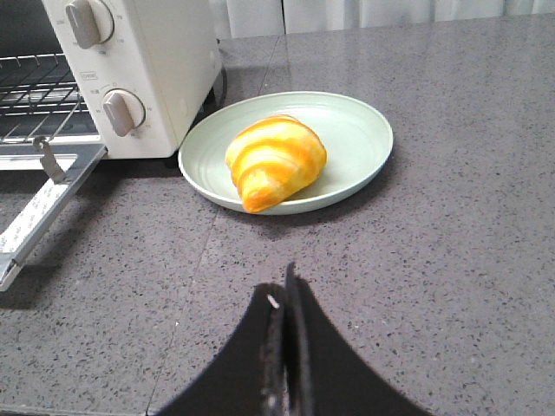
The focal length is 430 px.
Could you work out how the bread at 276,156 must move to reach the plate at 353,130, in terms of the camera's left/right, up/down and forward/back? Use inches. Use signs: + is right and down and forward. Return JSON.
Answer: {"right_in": 3.0, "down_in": -1.4, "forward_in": 4.2}
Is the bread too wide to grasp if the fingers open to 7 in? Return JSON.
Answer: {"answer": false}
